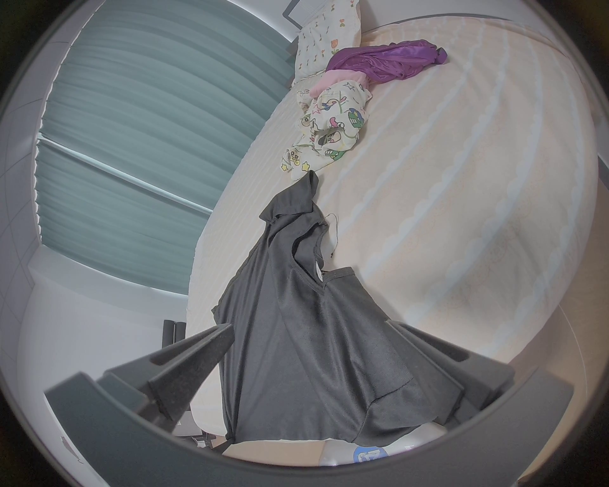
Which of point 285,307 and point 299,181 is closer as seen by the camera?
point 285,307

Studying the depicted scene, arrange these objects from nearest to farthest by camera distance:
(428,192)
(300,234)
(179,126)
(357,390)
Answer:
(357,390) → (428,192) → (300,234) → (179,126)

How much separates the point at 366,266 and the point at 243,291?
32.5cm

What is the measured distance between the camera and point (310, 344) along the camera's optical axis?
0.194 meters

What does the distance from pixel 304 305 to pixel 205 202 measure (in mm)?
1732

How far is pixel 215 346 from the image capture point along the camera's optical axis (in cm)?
6.9

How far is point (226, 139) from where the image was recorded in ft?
4.071

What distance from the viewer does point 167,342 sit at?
155.0 centimetres

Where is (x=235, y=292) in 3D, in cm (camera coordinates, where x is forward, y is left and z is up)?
(43.1, 19.2, -13.7)

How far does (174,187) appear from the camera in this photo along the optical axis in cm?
129.8

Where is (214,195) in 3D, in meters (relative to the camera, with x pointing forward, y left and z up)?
(1.526, 0.919, 0.496)

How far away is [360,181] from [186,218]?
188.4 cm

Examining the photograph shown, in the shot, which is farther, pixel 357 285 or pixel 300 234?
pixel 300 234

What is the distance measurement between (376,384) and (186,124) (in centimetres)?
180.8

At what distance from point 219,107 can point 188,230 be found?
1.302 m

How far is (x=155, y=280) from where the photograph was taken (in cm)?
182.4

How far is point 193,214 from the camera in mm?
1545

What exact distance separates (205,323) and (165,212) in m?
1.467

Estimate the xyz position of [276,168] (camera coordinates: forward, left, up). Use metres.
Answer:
(0.514, 0.091, 0.249)

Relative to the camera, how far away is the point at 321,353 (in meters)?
0.185

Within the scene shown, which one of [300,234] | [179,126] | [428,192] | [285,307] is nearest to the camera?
[428,192]

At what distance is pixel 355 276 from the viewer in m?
0.195

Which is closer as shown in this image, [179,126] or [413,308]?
[413,308]
